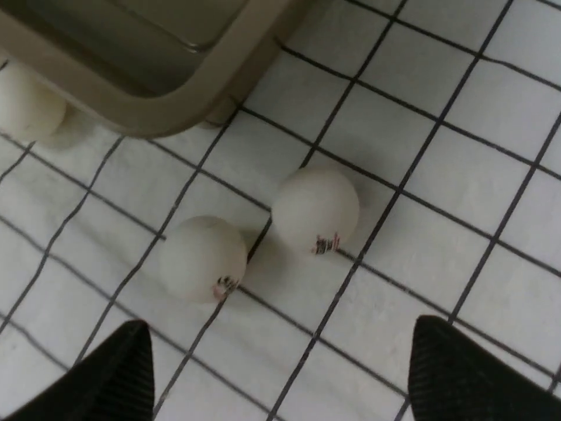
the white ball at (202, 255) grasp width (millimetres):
41
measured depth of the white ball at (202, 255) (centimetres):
24.6
